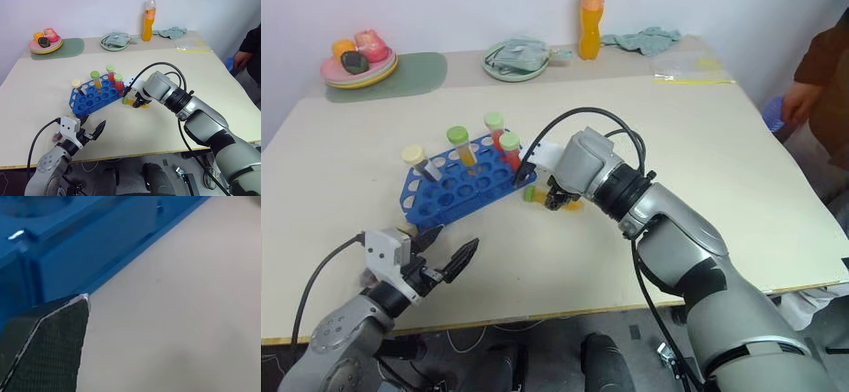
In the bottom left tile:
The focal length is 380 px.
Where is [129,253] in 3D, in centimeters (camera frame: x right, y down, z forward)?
(0.0, -1.8, 17.5)

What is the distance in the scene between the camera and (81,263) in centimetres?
14.7

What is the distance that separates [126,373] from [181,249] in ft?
0.240

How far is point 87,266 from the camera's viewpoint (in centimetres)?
15.2

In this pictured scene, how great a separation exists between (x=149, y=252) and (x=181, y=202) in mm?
43

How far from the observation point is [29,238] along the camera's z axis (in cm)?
12.2

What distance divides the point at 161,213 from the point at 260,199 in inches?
2.67

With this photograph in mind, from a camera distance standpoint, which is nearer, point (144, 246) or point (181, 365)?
point (181, 365)

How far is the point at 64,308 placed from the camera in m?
0.088

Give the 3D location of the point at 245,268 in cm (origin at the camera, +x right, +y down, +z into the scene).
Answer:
(5.6, -1.2, 18.1)

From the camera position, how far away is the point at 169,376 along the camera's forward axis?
0.141 m

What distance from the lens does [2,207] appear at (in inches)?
5.42

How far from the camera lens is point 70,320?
9.1 centimetres

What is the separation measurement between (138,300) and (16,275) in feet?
0.176

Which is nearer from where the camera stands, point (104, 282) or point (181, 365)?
point (181, 365)

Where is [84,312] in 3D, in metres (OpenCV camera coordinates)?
(-0.011, 0.004, 0.099)

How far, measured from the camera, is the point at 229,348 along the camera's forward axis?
0.150 metres

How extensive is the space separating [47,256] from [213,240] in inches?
3.82

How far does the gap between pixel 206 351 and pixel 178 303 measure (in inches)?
1.02

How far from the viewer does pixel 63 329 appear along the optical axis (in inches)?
3.42
